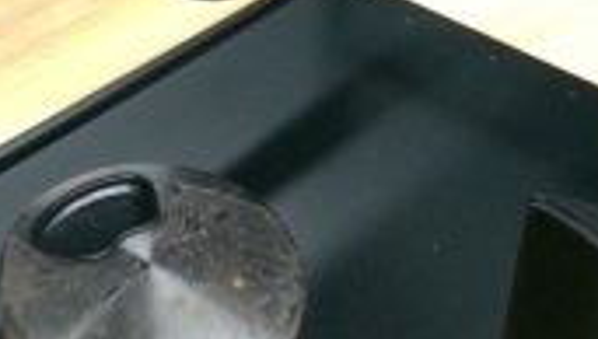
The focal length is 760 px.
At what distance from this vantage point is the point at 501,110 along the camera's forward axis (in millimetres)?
370

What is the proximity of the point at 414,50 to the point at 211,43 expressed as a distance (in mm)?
100

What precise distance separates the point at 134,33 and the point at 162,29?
1.6cm

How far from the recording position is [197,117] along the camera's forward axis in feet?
1.090

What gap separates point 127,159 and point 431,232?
4.77 inches

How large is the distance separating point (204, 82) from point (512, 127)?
0.136 meters

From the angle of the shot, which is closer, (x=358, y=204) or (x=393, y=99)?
(x=358, y=204)

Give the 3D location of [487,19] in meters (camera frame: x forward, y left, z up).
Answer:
(0.442, -0.097, 0.079)

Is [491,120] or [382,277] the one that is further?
[491,120]

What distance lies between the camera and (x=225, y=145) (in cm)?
32.0

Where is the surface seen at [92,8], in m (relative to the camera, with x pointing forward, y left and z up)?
(0.408, 0.112, 0.088)

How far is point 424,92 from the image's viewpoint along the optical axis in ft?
1.216

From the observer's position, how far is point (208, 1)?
1.412 ft

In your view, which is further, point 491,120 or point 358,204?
point 491,120

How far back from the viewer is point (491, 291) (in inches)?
11.03

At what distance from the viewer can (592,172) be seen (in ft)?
1.128

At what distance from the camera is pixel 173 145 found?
315 millimetres
